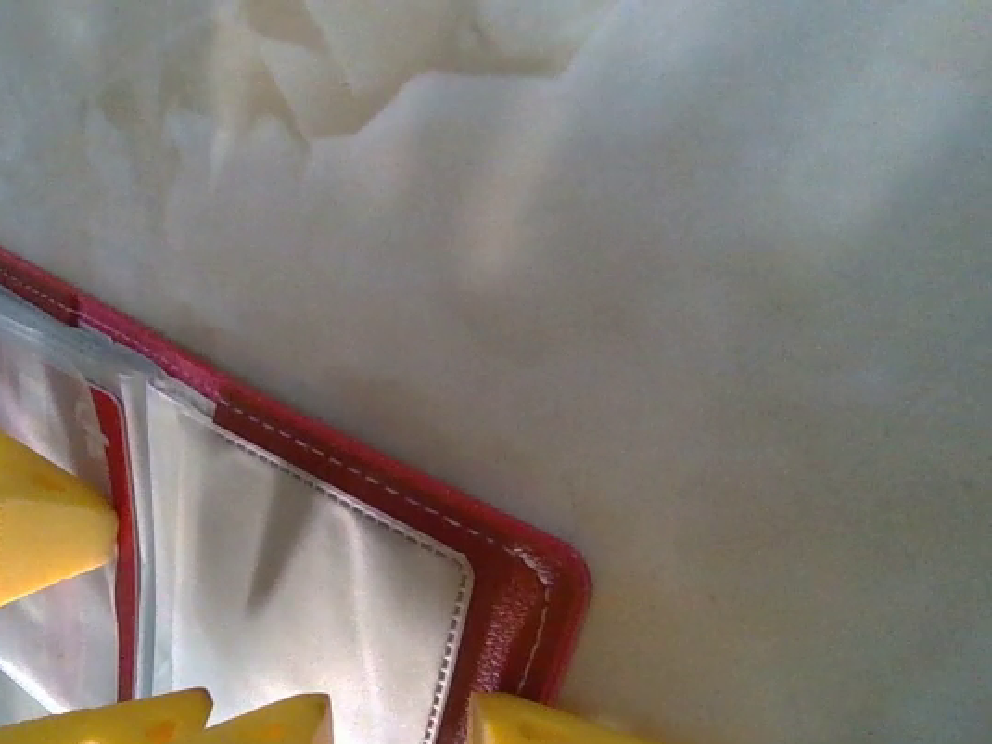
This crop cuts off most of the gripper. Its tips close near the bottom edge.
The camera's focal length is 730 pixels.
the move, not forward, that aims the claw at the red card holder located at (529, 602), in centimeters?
1.5 cm to the right; 2.0 cm up.
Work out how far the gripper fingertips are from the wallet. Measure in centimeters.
3.0 cm.
